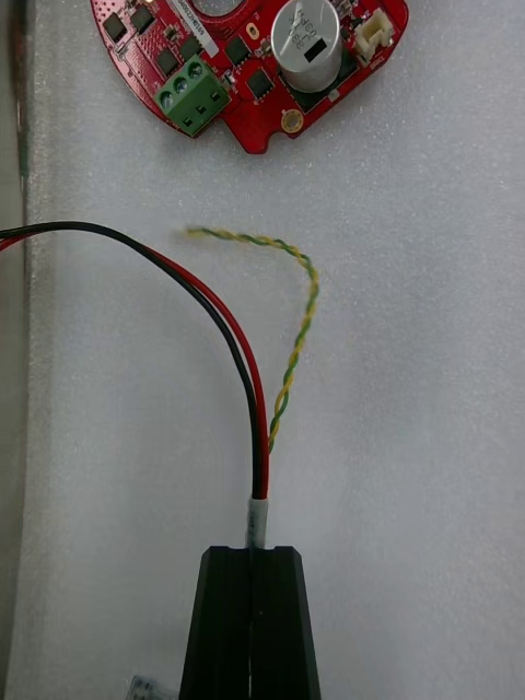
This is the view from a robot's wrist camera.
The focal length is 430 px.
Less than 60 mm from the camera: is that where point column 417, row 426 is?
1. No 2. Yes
1

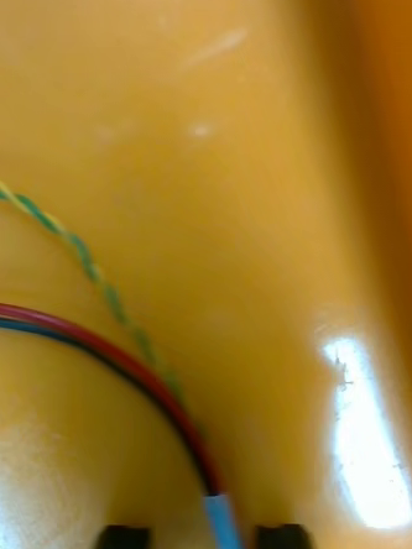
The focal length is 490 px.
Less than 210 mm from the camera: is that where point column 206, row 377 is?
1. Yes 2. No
1

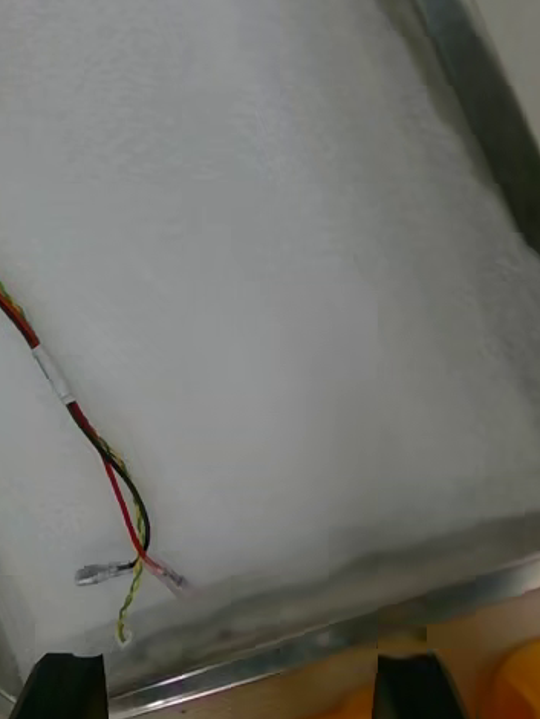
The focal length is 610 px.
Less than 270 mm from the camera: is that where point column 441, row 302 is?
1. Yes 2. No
1

